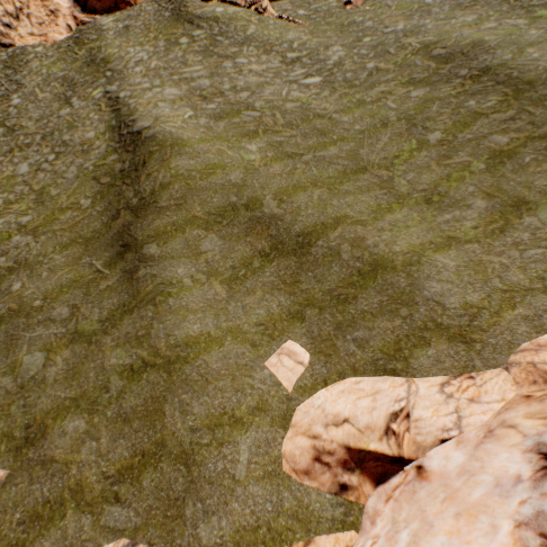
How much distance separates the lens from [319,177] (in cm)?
1818

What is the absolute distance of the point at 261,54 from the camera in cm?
3041

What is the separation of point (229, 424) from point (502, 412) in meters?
7.40

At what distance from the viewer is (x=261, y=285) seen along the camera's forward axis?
1454 cm

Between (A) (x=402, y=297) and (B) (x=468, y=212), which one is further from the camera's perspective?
(B) (x=468, y=212)

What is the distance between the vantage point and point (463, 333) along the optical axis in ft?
35.7

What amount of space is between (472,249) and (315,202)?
6.85m

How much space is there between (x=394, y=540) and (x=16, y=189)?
27703mm

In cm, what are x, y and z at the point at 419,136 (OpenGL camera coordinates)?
(746, 688, -1885)

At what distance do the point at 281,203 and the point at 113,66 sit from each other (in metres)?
24.5

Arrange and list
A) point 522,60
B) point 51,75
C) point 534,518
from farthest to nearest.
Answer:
1. point 51,75
2. point 522,60
3. point 534,518

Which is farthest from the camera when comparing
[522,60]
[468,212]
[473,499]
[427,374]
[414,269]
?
[522,60]

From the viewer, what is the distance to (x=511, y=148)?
16.1m

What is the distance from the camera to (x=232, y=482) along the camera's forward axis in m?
9.53

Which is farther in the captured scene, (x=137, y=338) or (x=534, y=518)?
(x=137, y=338)

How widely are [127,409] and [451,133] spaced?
18.9 metres

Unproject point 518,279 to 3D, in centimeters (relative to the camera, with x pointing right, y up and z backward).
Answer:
(807, -24, -1168)

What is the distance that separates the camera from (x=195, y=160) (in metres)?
19.9

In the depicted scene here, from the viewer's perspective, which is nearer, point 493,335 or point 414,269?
point 493,335

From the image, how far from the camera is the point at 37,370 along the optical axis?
14.3m

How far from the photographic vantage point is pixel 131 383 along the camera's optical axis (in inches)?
490

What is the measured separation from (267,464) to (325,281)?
6804 millimetres

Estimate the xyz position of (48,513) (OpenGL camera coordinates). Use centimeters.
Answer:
(-673, -724, -1039)
